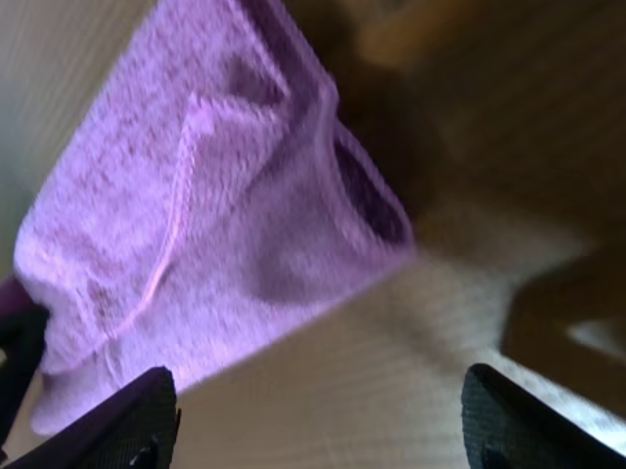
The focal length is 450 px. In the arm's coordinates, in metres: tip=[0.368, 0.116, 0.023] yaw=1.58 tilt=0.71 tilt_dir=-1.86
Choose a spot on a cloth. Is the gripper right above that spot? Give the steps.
Cloth: at (216, 220)
Spot straight below the gripper: (392, 344)
Gap right in the picture ≈ -0.060 m
Gap up in the picture ≈ 0.028 m
Picture right, in the arm's axes = (cos(yaw), sin(yaw)) = (cos(1.58), sin(1.58)) = (-0.009, 1.000)
Picture up, in the arm's axes = (-sin(yaw), cos(yaw)) = (-1.000, -0.009)
Move = gap right × picture right + gap up × picture up = -0.060 × (-0.009, 1.000) + 0.028 × (-1.000, -0.009) = (-0.027, -0.060) m
Target = tip + move = (0.368, 0.116) + (-0.027, -0.060) = (0.341, 0.056) m
Distance to move = √((-0.027)² + (-0.060)²) = 0.066 m
Lined up (within 0.02 m)? 0.066 ≥ 0.02, so no
